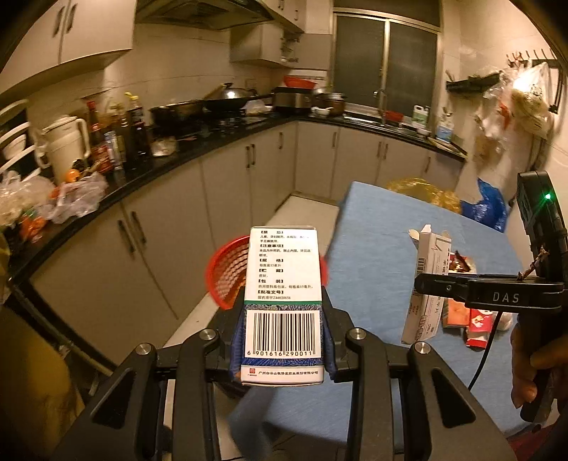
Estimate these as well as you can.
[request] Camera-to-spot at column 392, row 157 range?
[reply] 150.4 cm.
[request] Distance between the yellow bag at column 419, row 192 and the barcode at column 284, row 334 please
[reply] 129.9 cm.
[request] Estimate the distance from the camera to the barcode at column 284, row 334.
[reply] 8.5 cm.
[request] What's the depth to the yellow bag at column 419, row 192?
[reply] 106.9 cm.
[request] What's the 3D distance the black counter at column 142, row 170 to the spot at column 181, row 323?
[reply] 79.0 cm.
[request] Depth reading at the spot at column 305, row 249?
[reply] 10.6 cm.
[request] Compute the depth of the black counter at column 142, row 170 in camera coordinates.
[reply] 59.6 cm.
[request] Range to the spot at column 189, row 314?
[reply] 105.0 cm.
